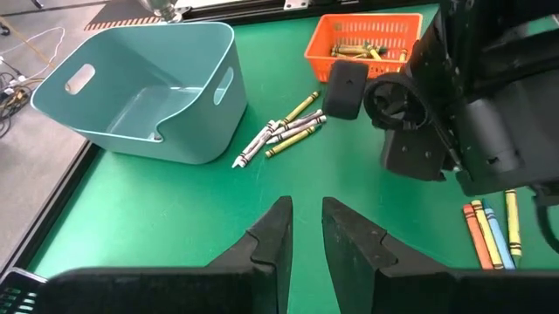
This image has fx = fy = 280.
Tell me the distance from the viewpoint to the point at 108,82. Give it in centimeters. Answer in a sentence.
Measured from the camera, the point at 108,82 is 48.4 cm away.

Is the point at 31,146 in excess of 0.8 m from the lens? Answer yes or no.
yes

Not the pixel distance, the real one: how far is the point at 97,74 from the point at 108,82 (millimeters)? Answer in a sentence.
The distance separating the point at 97,74 and the point at 108,82 is roughly 21 mm.

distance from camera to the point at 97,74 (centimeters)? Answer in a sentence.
The point at 97,74 lies at roughly 46.7 cm from the camera.

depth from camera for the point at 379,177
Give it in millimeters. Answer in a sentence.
Measured from the camera, the point at 379,177 is 342 mm away.

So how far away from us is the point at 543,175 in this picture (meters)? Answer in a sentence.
The estimated depth of the point at 543,175 from the camera is 0.142 m.

